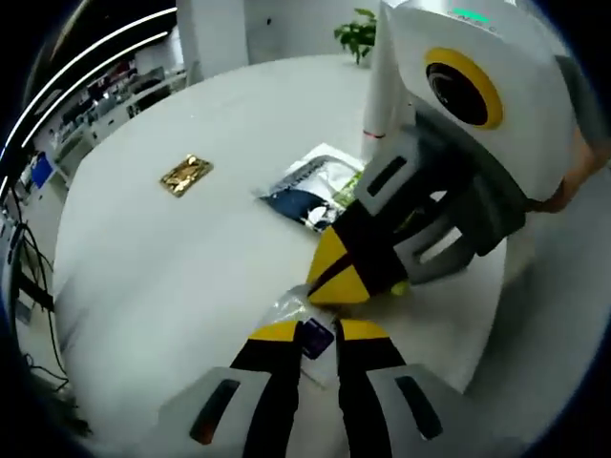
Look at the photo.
| camera-nearest of the spot at pixel (409, 171) and the spot at pixel (304, 354) | the spot at pixel (409, 171) |
| camera-nearest of the spot at pixel (237, 129) and the spot at pixel (341, 98) | the spot at pixel (237, 129) |
| camera-nearest of the spot at pixel (152, 156) and the spot at pixel (243, 68) | the spot at pixel (152, 156) |
| 3D distance between the spot at pixel (341, 98) and the spot at pixel (433, 132) | 38.2 centimeters |
